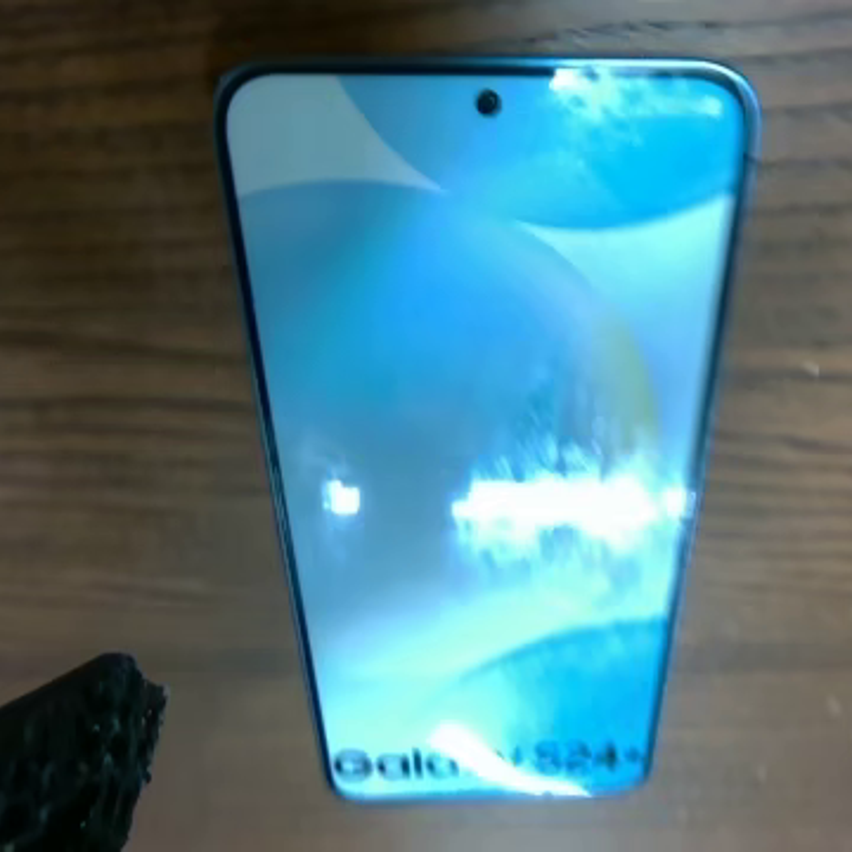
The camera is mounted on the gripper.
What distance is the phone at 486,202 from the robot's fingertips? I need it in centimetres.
6.8 cm
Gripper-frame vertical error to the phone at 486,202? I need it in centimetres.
5.3 cm up
